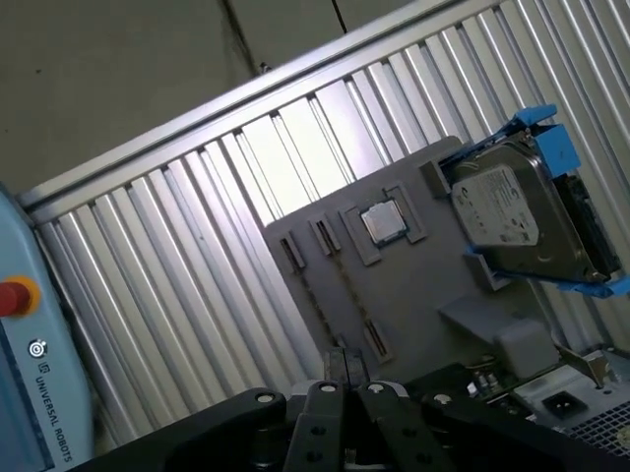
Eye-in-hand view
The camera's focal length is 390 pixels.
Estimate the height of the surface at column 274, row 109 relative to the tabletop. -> ~0.0 cm
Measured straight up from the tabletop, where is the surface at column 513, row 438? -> ~28.9 cm
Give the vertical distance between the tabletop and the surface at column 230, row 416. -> ~28.1 cm
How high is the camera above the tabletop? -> ~37.5 cm
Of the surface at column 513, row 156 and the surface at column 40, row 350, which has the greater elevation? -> the surface at column 513, row 156
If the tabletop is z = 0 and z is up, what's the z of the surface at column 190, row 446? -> ~29.2 cm
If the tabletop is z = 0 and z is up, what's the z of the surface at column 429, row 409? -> ~27.2 cm
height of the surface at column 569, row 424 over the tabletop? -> ~5.5 cm
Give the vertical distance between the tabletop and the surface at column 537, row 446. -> ~29.2 cm
